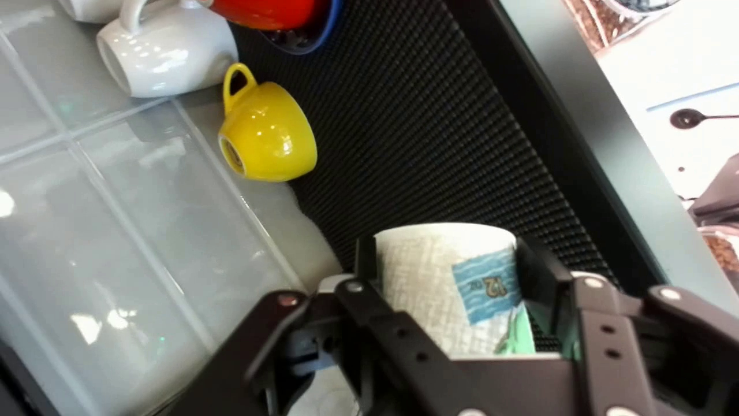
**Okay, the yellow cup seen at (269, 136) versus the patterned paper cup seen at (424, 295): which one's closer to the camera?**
the patterned paper cup

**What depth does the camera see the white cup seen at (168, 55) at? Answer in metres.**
~0.380 metres

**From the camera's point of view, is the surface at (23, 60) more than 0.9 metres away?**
no

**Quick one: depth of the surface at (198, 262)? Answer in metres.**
~0.423 metres

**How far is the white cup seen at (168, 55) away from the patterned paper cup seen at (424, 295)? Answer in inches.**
~13.9 inches

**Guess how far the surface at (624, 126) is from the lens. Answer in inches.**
~8.3 inches

